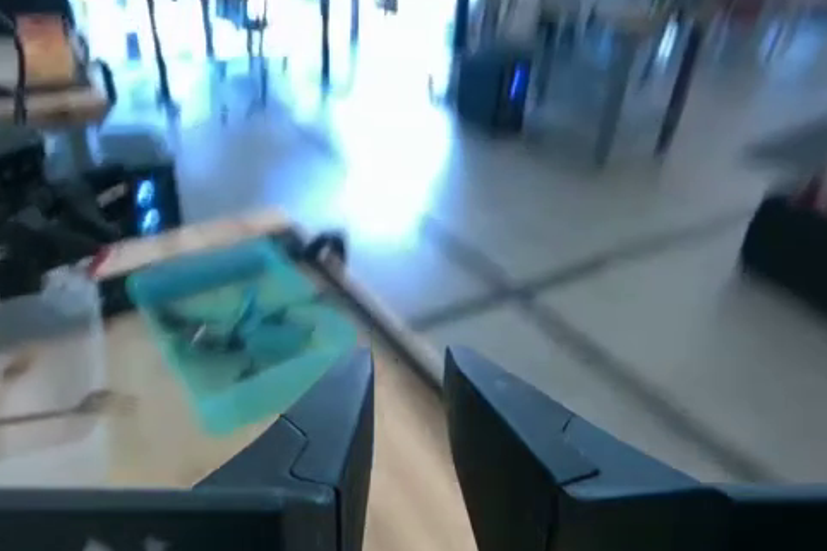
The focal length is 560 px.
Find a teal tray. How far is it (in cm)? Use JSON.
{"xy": [196, 284], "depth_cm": 75.1}
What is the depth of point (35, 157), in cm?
50.6
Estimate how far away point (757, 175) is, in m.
3.152
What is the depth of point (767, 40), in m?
4.816
